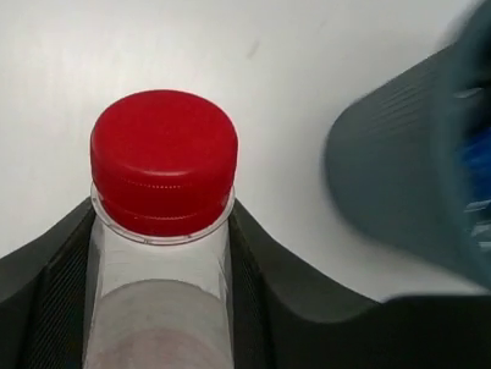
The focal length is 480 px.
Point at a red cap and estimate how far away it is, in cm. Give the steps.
Position in the image: (163, 143)
Edge pixels: (92, 163), (236, 163)
Size in the image = 236 - 92 = 144 px
Real size ~ 3.4 cm
Distance = focal length * real size / size in the image = 480 * 3.4 / 144 = 11.3 cm
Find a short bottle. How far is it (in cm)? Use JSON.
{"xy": [178, 247], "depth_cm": 11.8}
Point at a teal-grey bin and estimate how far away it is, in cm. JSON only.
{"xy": [393, 159], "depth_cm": 33.1}
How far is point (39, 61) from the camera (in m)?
0.475
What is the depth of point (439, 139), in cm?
26.0
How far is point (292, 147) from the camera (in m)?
0.493
